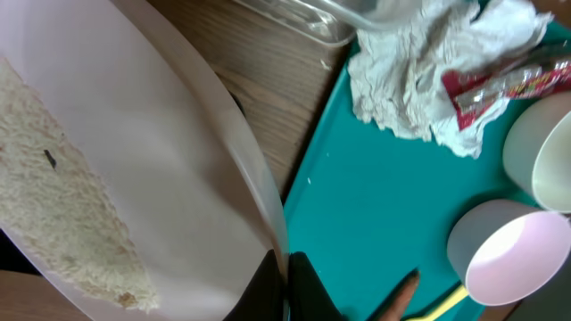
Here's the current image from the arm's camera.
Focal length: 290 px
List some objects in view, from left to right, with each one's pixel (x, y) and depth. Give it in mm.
- clear plastic container: [318, 24], 225 mm
- teal tray: [368, 208], 299 mm
- crumpled white napkin: [395, 75], 230 mm
- yellow plastic utensil: [460, 292], 357 mm
- white paper cup: [502, 251], 342 mm
- white paper cup: [537, 148], 254 mm
- red plastic wrapper: [545, 70], 219 mm

